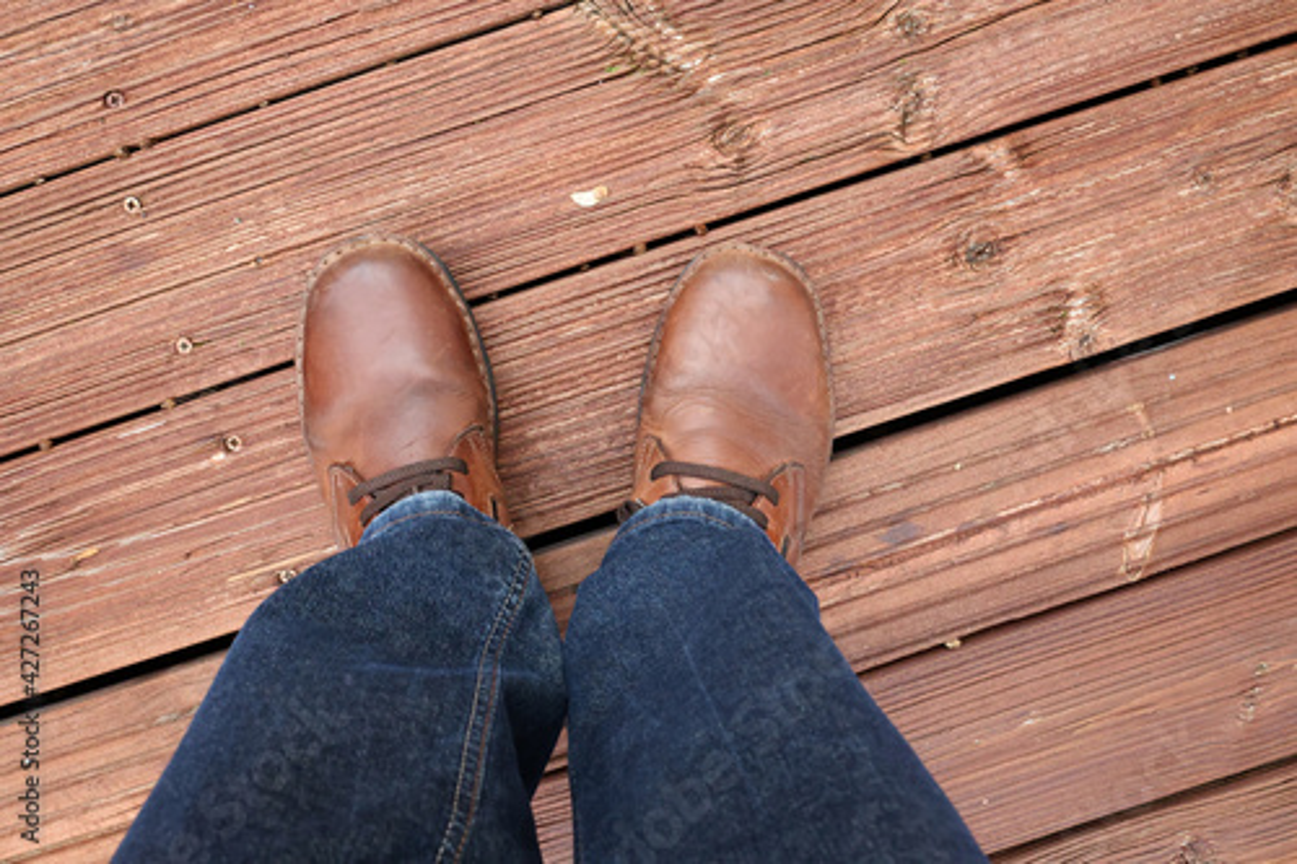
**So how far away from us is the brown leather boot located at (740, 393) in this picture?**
Approximately 58.3 centimeters

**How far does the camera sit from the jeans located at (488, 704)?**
Approximately 42.0 centimeters

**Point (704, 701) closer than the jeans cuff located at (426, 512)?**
Yes

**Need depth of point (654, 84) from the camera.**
Approximately 56.4 centimeters

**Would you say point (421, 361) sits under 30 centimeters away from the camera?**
No

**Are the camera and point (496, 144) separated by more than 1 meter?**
No

